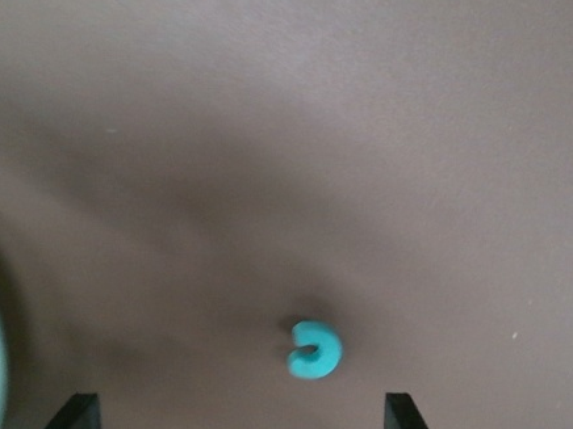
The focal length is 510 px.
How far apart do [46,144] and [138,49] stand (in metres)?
0.053

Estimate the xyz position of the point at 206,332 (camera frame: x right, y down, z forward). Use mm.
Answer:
(-36, 53, 227)

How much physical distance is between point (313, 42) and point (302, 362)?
136 millimetres

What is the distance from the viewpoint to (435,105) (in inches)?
8.23

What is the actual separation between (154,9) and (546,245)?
19.3 centimetres

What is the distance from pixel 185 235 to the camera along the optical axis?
21.5cm

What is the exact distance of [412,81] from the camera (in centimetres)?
20.6

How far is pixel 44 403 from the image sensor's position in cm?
22.9

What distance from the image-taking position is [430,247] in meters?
0.225

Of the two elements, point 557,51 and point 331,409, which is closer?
point 557,51

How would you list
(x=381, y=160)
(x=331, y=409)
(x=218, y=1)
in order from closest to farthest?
(x=218, y=1) < (x=381, y=160) < (x=331, y=409)

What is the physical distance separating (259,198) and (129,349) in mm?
90

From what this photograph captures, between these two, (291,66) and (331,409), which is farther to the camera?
(331,409)

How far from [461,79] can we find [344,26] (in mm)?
52

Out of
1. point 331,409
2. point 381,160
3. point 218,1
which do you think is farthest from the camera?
point 331,409

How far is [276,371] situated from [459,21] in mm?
169

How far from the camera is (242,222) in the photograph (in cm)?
21.5

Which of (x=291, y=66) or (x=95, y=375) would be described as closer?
(x=291, y=66)

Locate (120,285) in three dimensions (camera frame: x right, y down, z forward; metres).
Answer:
(-0.072, 0.031, 0.218)

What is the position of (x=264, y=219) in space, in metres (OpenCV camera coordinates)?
(-0.009, 0.002, 0.216)

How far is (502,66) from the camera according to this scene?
20.7 cm

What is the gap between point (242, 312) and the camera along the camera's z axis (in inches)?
8.90

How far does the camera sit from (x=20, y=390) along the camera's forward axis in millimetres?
227
